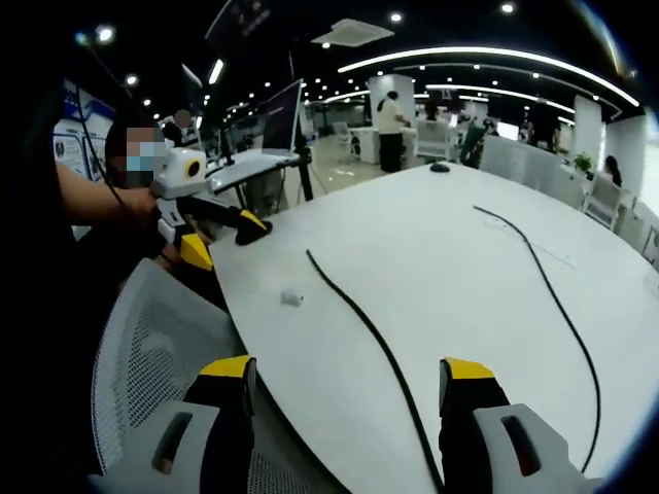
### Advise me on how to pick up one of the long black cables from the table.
Grip it gently and avoid kinking it.

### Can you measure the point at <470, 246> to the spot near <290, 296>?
0.361 meters

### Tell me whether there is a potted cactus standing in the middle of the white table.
No, there is no potted cactus on the table.

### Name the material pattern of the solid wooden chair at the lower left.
It's grey perforated mesh, not solid wood.

